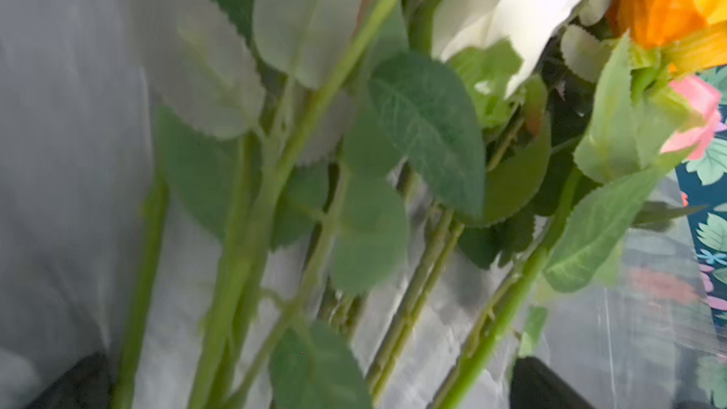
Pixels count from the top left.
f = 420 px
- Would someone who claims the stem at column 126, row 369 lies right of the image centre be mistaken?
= yes
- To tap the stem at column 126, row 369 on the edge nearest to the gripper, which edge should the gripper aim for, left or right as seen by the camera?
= right
